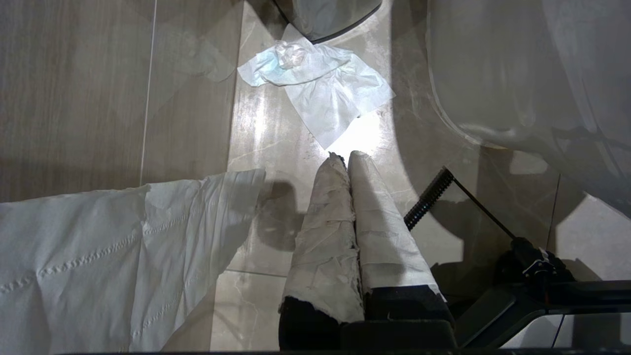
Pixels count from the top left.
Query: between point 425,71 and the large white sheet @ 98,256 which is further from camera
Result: point 425,71
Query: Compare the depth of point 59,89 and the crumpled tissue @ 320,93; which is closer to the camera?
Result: point 59,89
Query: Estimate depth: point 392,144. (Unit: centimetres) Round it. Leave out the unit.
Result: 60
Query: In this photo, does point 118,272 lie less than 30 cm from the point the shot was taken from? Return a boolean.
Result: true
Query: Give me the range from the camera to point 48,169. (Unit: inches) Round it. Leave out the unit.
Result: 9
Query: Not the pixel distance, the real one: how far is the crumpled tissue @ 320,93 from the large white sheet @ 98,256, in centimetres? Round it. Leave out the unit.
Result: 51
